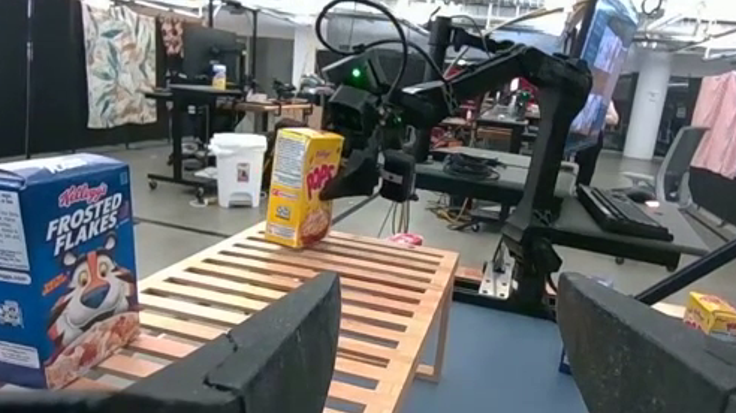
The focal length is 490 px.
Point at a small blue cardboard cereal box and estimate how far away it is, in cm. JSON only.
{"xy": [48, 216], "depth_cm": 25.4}
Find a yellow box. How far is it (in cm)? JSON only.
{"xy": [307, 153], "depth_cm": 50.4}
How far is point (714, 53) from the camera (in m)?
4.94
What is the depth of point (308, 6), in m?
5.50
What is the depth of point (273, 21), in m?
5.62
